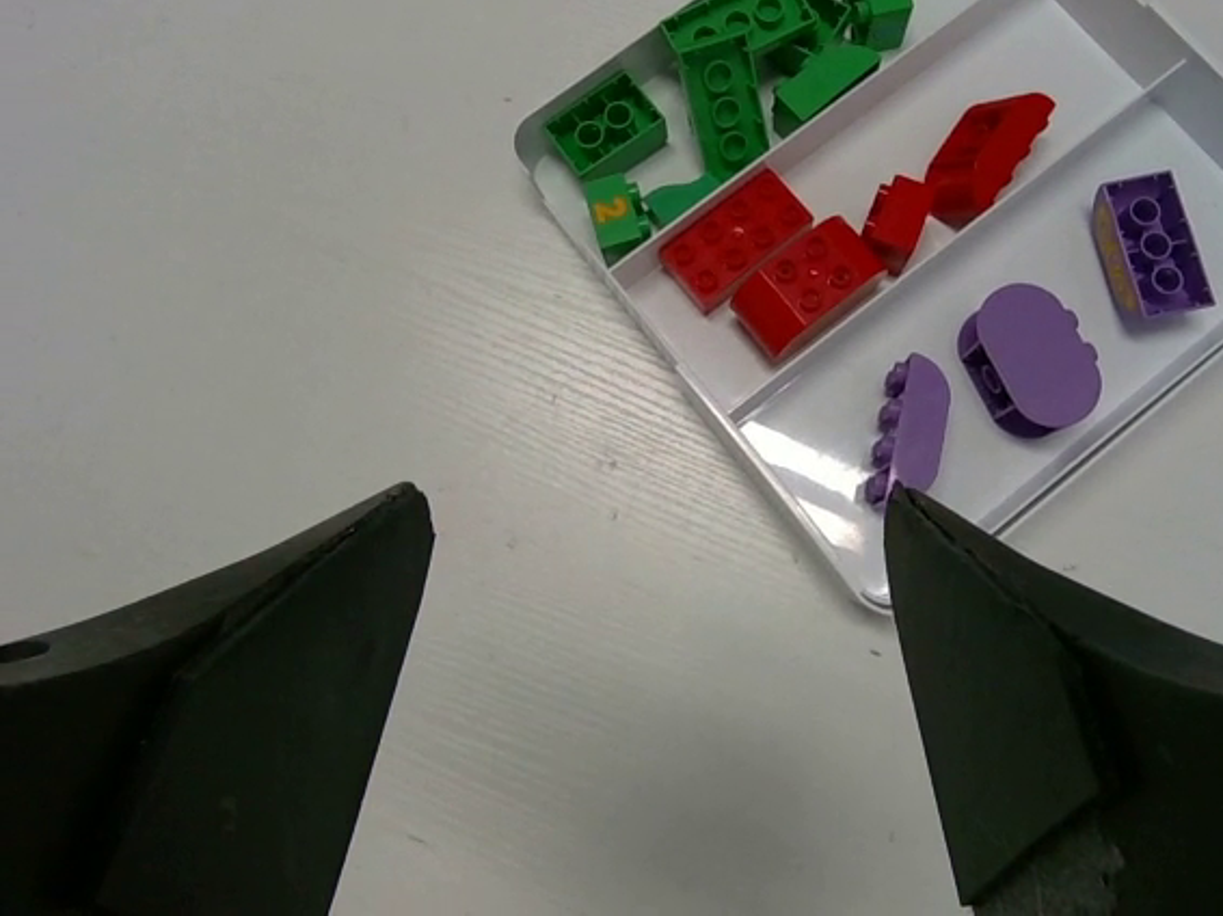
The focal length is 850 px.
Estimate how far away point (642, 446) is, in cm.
38.3
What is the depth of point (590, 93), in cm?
38.6
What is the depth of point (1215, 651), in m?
0.081
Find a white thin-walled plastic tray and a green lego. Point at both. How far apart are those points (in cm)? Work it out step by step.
White thin-walled plastic tray: pixel (1020, 14), depth ≈ 41.1 cm
Green lego: pixel (612, 128), depth ≈ 38.6 cm
Difference in the image plane ≈ 20.8 cm
Depth difference = 41.1 − 38.6 = 2.5 cm
Straight-line distance = √(difference in the image plane² + depth difference²) = √(20.8² + 2.5²) = 20.9 cm
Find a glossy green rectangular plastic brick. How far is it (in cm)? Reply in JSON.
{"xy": [765, 7], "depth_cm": 38.5}
